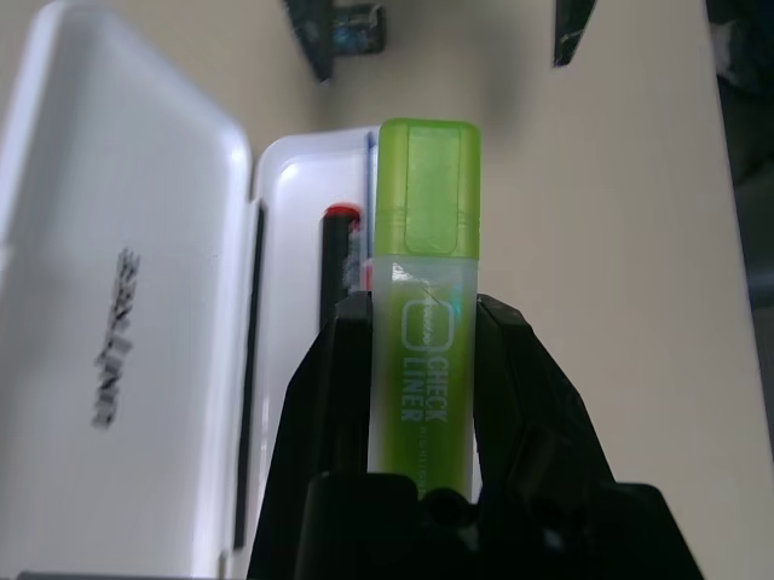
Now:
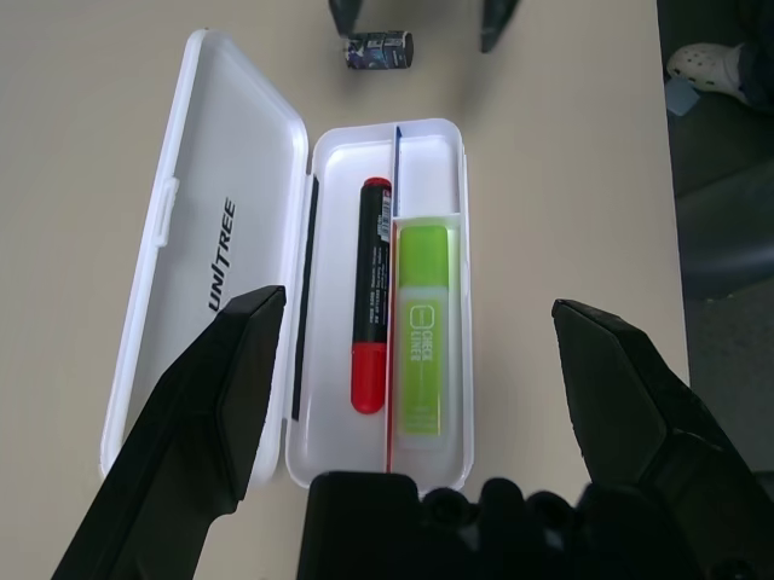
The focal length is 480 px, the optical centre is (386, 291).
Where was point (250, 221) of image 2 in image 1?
[166, 273]
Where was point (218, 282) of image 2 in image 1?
[113, 376]
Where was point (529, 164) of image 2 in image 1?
[544, 182]
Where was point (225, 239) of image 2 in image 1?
[124, 310]
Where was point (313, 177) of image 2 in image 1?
[258, 202]
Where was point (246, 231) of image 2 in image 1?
[158, 291]
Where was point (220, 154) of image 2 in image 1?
[109, 186]
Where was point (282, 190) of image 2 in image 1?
[214, 225]
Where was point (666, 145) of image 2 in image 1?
[727, 155]
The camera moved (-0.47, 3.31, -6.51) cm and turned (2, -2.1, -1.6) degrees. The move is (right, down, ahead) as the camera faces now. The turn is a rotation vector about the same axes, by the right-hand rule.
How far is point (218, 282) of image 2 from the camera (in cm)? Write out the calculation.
In image 1: (113, 376)
Lens distortion: small
With the camera's turn undone = (113, 376) rotated by (-2, 2.1, 1.6) degrees = (132, 384)
Parallax in y = 384 - 282 = 102 px
Pixels from centre = 384 - 291 = 93 px
Depth = (focal length · move down - pixels from centre · move ahead) / parallax = (480 · 3.31 - 93 · (-6.51)) / 102 = (1588.8 - (-605.43)) / 102 = 2194.23 / 102 = 21.5 cm
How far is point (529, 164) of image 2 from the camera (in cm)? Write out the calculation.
In image 1: (544, 182)
Lens distortion: small
With the camera's turn undone = (544, 182) rotated by (-2, 2.1, 1.6) degrees = (565, 203)
Parallax in y = 203 - 164 = 39 px
Pixels from centre = 203 - 291 = -88 px
Depth = (focal length · move down - pixels from centre · move ahead) / parallax = (480 · 3.31 - (-88) · (-6.51)) / 39 = (1588.8 - 572.88) / 39 = 1015.92 / 39 = 26.0 cm
